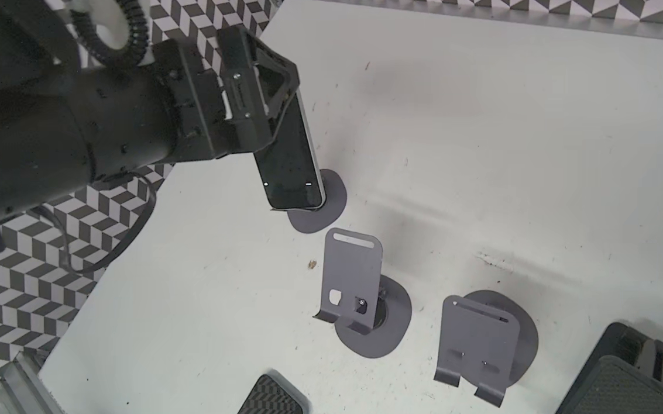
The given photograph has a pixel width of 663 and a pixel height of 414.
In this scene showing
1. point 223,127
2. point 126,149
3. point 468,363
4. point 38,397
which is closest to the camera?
point 126,149

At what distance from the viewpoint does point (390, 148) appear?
1.632ft

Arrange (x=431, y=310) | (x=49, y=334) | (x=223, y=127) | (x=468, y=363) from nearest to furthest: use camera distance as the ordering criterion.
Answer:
(x=223, y=127), (x=468, y=363), (x=431, y=310), (x=49, y=334)

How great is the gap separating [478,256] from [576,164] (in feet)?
0.438

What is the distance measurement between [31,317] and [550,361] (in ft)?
2.344

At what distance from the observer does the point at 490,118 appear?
46.1 centimetres

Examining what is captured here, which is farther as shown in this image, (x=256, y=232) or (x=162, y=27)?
(x=162, y=27)

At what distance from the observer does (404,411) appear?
0.355 metres

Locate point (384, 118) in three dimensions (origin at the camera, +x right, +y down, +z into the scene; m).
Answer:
(0.072, -0.106, 0.522)

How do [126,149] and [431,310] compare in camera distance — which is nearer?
[126,149]

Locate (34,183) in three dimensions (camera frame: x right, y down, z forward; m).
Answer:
(-0.144, -0.009, 0.194)

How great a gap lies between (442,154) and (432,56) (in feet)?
0.492

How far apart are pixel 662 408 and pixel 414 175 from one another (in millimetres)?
306

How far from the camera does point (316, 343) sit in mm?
419

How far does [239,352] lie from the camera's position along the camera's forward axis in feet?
1.485

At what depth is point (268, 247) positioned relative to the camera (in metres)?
0.503

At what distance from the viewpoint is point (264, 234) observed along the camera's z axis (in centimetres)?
51.6

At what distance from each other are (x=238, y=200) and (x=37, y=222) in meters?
0.301

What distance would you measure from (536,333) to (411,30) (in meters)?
0.419

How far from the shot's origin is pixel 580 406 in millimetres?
240

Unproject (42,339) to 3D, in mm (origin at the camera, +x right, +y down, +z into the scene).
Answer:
(-468, 204, 629)

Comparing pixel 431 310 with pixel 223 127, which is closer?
pixel 223 127

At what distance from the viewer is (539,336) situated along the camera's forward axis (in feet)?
1.116
